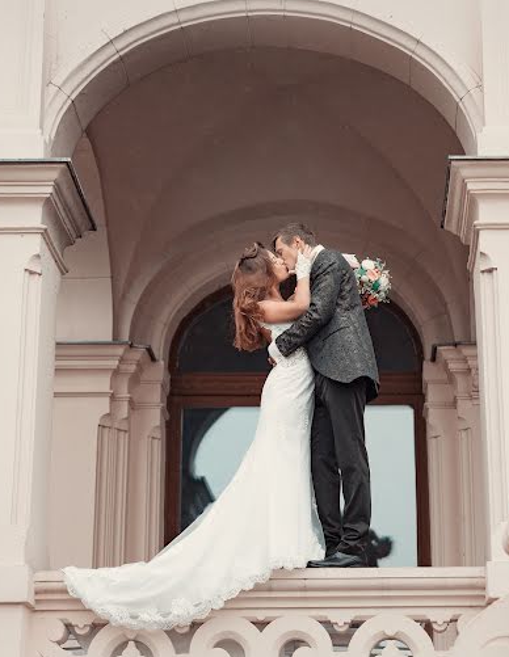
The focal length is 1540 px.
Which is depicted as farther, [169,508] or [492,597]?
[169,508]

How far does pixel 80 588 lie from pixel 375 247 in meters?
6.67

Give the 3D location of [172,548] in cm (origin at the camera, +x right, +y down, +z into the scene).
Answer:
(-43, 115, 809)

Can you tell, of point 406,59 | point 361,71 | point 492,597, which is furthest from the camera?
point 361,71

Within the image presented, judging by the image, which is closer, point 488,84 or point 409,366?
point 488,84

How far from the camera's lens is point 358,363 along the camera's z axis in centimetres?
840

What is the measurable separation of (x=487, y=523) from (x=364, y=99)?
550cm

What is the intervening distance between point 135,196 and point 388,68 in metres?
4.30

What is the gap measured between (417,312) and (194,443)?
7.68ft

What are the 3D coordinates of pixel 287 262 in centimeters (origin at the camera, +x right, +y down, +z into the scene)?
(19, -37, 871)

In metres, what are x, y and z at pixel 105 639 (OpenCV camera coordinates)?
(-0.77, 1.61, 8.03)

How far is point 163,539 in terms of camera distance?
13507 millimetres

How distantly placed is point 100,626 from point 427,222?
255 inches

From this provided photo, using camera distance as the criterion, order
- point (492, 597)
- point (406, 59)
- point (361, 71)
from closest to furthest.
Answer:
1. point (492, 597)
2. point (406, 59)
3. point (361, 71)

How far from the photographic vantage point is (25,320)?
8761 mm

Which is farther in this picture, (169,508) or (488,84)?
(169,508)

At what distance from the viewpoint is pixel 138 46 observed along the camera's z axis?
9.45 metres

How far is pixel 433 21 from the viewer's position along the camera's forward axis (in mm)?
9368

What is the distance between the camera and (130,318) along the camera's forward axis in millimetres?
13501

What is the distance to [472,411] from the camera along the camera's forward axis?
13.0 m

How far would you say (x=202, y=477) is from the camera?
1389cm

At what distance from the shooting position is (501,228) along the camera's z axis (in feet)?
29.0

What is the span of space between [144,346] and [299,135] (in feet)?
7.60
